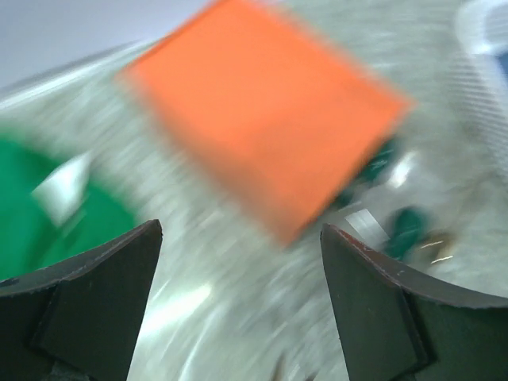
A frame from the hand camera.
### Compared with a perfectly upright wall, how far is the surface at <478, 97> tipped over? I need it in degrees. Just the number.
16

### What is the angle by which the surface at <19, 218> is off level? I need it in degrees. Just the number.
9

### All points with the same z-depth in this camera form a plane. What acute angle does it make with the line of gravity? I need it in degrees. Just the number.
70

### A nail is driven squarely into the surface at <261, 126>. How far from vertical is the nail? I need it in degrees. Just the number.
1

